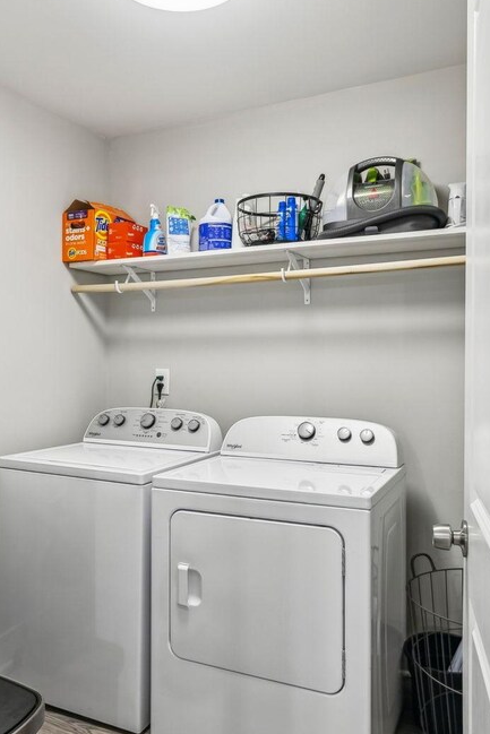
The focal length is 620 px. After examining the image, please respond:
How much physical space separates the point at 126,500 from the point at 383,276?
4.24 ft

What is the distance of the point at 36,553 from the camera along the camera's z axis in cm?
225

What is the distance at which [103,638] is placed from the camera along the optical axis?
6.91ft

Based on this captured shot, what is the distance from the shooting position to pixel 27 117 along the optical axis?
261cm

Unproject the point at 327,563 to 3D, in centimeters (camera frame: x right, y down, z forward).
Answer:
(23, 55, 176)

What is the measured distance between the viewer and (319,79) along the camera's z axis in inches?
97.2

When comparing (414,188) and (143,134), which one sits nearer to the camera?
(414,188)

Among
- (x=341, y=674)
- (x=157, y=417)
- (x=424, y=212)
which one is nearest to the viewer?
(x=341, y=674)

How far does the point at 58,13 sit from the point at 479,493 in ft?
6.29

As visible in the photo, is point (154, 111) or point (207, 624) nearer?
point (207, 624)

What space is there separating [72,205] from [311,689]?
2147mm

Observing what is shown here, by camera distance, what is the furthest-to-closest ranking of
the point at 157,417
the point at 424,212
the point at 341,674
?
the point at 157,417 > the point at 424,212 > the point at 341,674

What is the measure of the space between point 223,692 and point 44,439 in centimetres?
132

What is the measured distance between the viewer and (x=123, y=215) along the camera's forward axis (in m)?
2.84

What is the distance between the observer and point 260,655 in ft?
6.06

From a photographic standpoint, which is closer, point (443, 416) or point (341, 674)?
point (341, 674)

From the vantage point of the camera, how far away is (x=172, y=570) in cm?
200

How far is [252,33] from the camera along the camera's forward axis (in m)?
2.11

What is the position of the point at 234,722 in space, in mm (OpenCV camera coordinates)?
(-32, 1077, 1897)

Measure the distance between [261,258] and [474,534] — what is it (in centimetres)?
171

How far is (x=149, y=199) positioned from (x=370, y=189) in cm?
116

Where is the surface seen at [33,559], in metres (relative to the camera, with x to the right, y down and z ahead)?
(-0.77, 0.70, 2.26)

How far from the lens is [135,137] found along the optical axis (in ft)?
9.97
